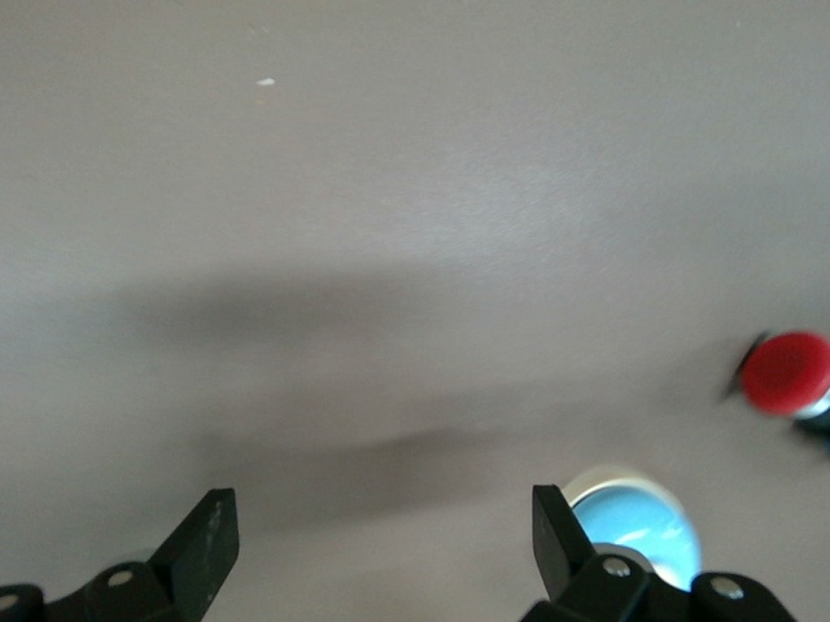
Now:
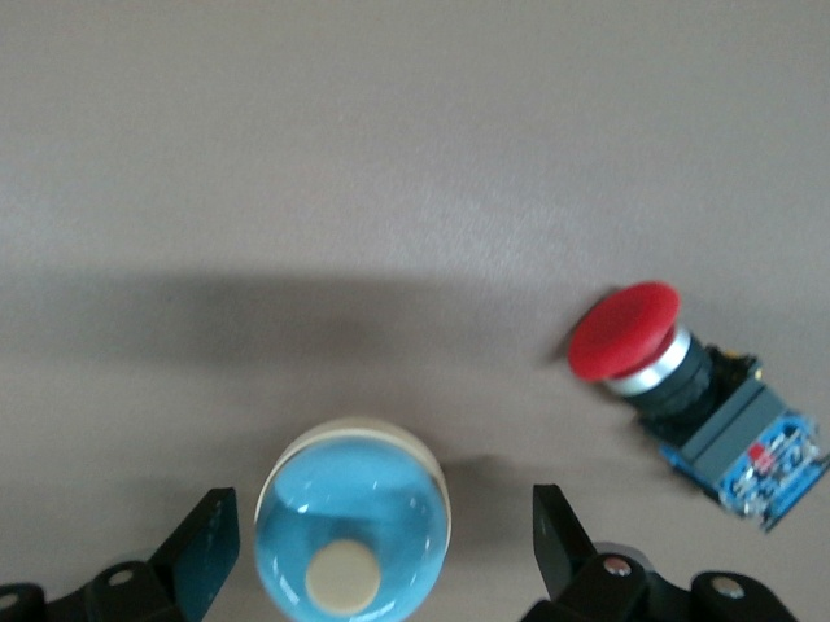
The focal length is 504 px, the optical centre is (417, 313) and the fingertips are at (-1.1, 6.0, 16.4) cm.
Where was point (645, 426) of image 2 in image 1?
[806, 429]
